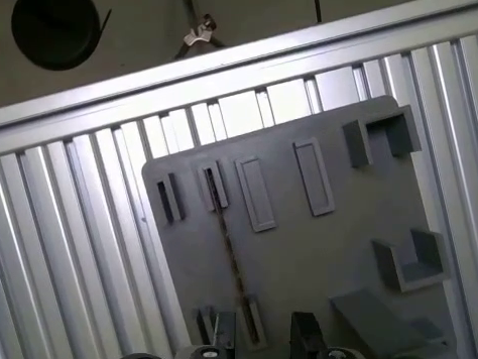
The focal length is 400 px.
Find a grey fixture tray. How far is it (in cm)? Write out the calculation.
Pixel: (319, 197)
Edge pixels: (176, 292), (426, 221)
Apparent span = √((426 - 176)² + (292 - 221)²) = 260 px
Actual span ≈ 20.4 cm
Depth = focal length · actual span / apparent span = 400 · 20.4 / 260 = 31.4 cm
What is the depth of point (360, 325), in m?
0.251
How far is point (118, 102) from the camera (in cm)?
31.3
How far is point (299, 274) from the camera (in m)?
0.313
